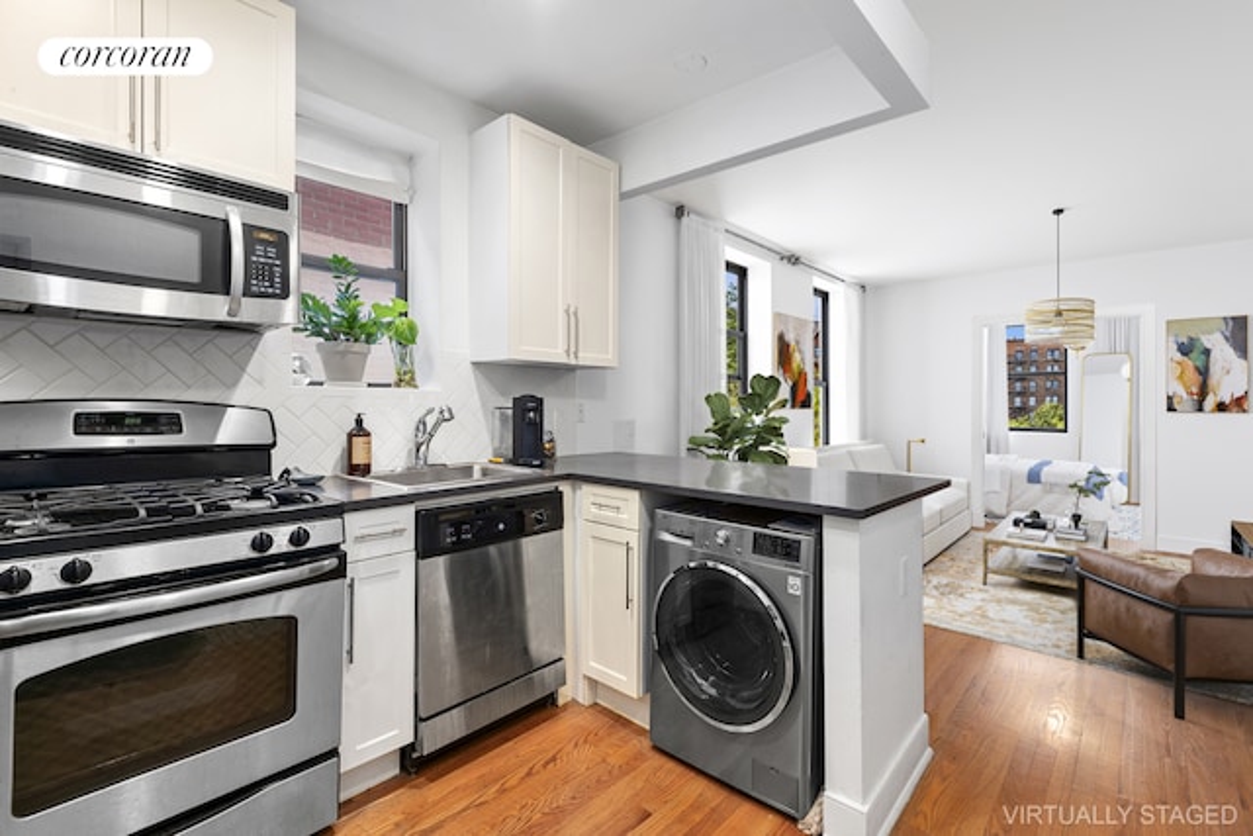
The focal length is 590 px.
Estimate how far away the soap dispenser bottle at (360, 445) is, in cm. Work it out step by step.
Endpoints: (359, 412), (359, 476)
Actual size ≈ 25.5 cm
Size in pixels = 476 − 412 = 64 px
Depth = focal length × actual size ÷ size in pixels = 590 × 25.5 ÷ 64 = 235.1 cm
